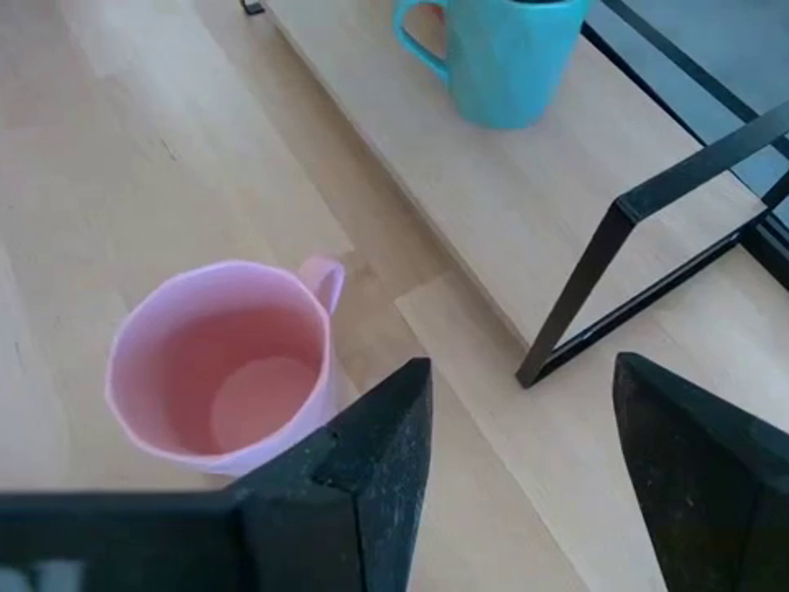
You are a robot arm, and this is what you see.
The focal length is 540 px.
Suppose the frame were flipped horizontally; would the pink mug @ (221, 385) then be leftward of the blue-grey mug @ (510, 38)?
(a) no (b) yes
(a) no

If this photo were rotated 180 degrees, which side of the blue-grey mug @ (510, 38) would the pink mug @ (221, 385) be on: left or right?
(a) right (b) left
(a) right

